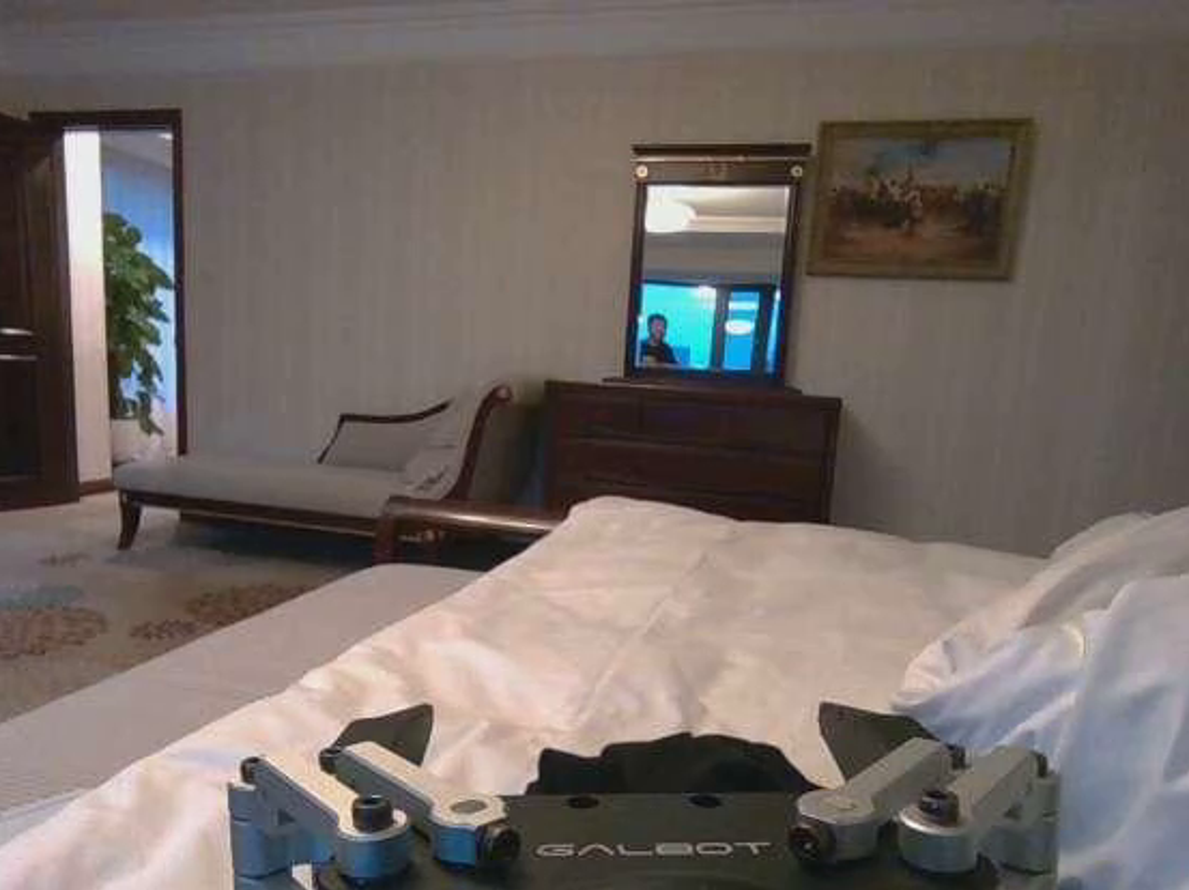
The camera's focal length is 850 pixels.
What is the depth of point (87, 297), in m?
4.52
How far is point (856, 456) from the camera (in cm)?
351.6
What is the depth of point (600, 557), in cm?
129.6
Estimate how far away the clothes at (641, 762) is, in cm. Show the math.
Physical size ~ 14.9 cm
Endpoints: (538, 762), (792, 764)
Apparent size = sqrt((792 - 538)**2 + (764 - 762)**2) = 254 px
Distance from the camera = focal length * physical size / apparent size = 850 * 14.9 / 254 = 49.9 cm
